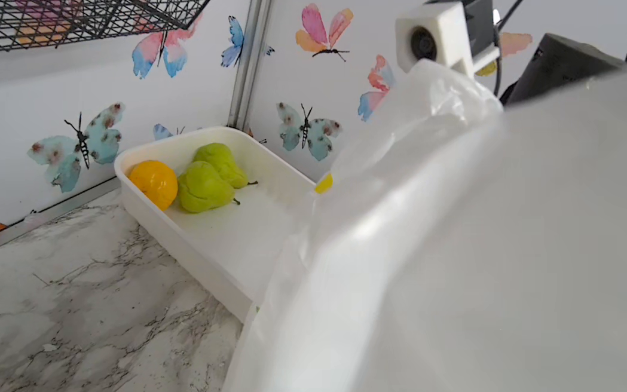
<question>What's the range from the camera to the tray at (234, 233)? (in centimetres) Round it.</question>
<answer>60</answer>
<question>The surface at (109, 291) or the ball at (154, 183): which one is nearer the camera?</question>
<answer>surface at (109, 291)</answer>
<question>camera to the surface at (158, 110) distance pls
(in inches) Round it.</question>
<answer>27</answer>
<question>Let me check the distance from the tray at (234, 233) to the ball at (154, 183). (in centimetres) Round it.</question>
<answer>14</answer>
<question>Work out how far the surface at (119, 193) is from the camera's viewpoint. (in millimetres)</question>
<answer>589</answer>
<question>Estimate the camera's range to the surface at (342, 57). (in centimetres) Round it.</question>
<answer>77</answer>
